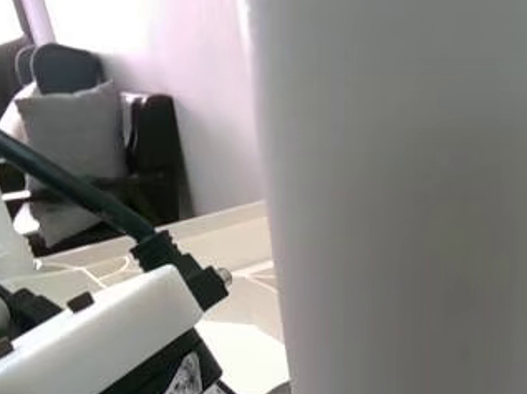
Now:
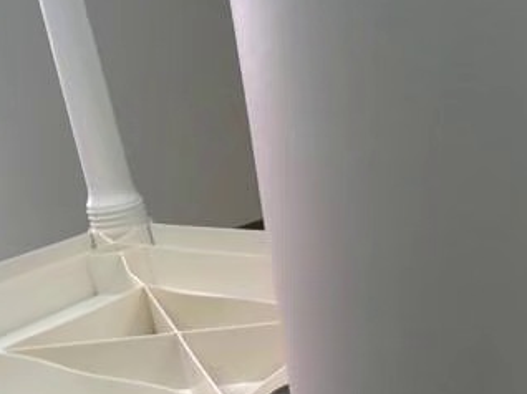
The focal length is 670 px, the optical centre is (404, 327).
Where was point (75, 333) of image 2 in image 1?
hidden
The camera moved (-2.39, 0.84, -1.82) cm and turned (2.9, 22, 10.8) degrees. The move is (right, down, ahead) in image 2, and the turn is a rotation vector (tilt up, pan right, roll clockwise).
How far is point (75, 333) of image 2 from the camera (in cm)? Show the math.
In image 1: hidden, so can't triangulate
Depth by eye ≈ 38.5 cm
